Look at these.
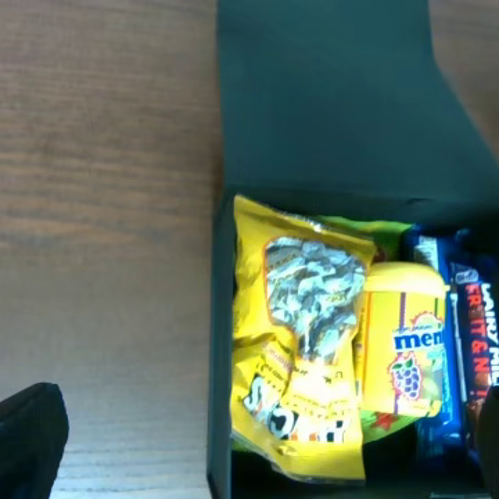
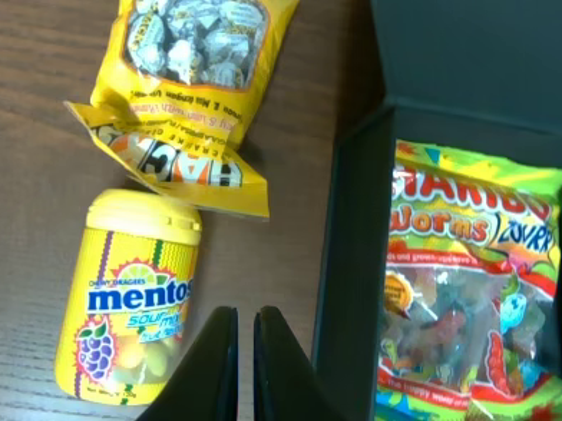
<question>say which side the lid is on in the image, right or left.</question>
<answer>left</answer>
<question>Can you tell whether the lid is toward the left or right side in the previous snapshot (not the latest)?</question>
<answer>right</answer>
